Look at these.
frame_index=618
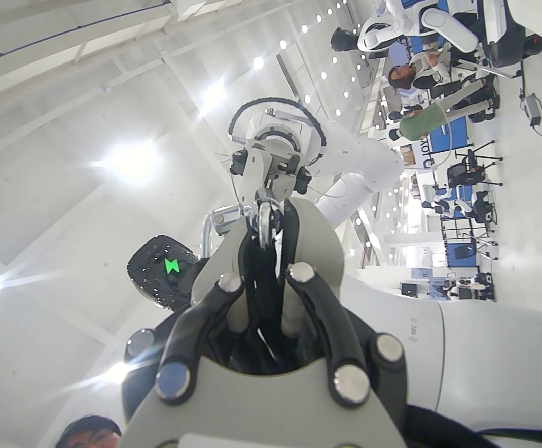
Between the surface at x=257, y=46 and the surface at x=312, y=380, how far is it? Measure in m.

6.27 metres

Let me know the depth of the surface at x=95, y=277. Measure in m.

2.88 metres

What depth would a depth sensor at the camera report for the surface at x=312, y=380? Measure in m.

0.06 metres

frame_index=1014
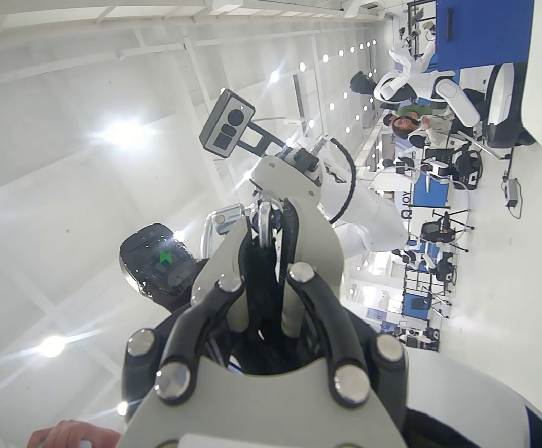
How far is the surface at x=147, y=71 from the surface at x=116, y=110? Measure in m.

0.77 metres

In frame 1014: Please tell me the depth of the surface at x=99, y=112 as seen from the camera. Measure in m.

2.77 metres

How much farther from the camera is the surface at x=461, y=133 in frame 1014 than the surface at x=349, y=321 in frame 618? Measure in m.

2.27 metres

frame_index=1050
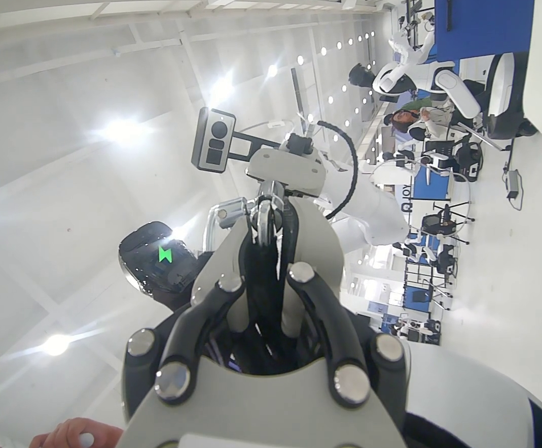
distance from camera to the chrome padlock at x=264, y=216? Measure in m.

0.11 metres

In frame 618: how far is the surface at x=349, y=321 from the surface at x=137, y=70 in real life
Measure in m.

4.30 metres

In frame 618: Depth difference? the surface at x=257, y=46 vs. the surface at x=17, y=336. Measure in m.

2.74 metres

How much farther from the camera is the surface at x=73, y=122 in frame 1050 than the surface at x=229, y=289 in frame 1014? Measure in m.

2.50 metres

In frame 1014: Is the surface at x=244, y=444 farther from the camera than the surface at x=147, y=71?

no

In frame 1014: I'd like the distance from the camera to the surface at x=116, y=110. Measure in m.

2.92 metres

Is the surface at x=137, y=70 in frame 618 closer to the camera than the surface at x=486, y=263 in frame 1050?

no

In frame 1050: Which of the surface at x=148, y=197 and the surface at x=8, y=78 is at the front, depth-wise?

the surface at x=8, y=78

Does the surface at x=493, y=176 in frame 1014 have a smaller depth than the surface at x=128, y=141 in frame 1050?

yes

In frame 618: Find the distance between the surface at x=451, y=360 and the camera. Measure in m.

0.33 metres

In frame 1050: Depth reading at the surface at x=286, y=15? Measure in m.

5.15 metres

